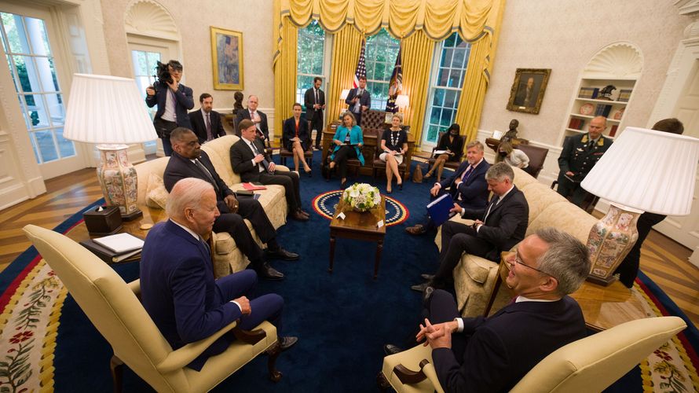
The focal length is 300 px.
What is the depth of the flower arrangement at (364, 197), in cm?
306.8
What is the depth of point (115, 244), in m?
1.879
